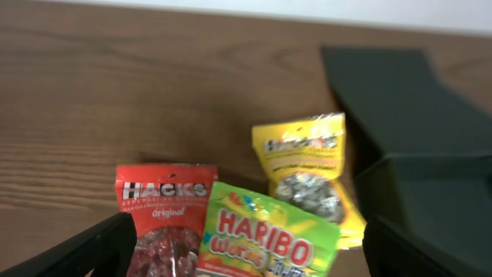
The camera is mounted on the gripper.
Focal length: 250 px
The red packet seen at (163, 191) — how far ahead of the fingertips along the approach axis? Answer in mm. ~140 mm
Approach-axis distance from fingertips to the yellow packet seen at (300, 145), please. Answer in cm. ~19.9 cm
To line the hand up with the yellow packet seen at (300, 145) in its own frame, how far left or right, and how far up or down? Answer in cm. 6.5 cm to the right, 6.9 cm down
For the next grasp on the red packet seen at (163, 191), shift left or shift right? left
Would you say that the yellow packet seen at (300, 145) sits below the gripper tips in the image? no
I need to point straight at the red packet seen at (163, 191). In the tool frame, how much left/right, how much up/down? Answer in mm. 88 mm to the left, 93 mm down
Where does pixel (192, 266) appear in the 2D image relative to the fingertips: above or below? below
